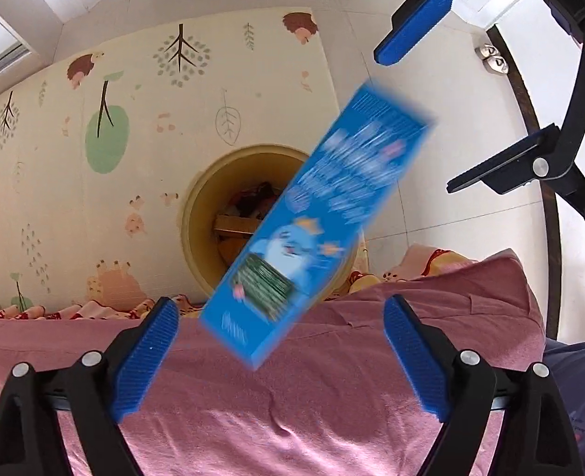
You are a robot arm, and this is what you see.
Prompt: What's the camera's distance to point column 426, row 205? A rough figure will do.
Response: 791 mm

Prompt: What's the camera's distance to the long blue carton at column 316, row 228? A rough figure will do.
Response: 153 mm

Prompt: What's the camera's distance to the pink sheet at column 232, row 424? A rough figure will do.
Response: 201 mm

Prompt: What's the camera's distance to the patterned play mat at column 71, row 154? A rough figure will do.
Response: 637 mm

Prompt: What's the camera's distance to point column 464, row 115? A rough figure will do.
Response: 821 mm

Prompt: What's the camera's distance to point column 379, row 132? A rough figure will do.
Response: 137 mm

